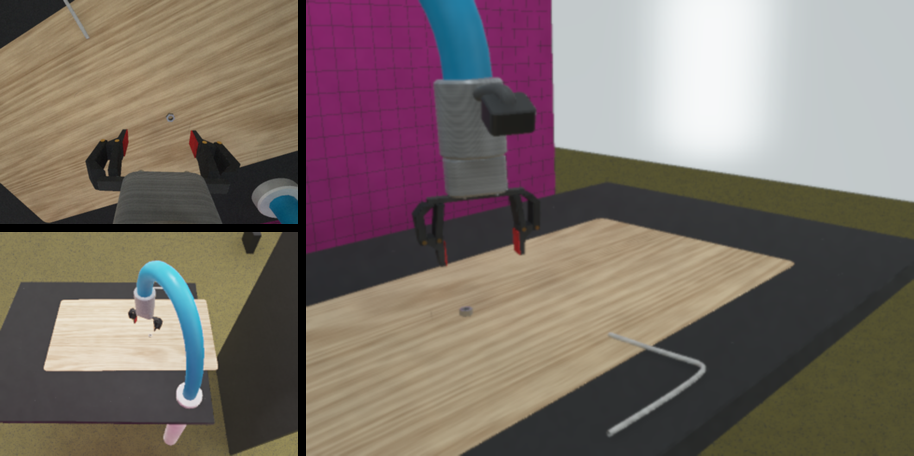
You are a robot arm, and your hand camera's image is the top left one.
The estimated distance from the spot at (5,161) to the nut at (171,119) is 0.35 m.
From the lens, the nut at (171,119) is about 0.23 m away.
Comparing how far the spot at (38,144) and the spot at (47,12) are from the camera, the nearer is the spot at (47,12).
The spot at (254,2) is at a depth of 0.17 m.
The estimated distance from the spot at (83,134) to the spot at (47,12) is 0.19 m.
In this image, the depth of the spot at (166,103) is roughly 0.22 m.
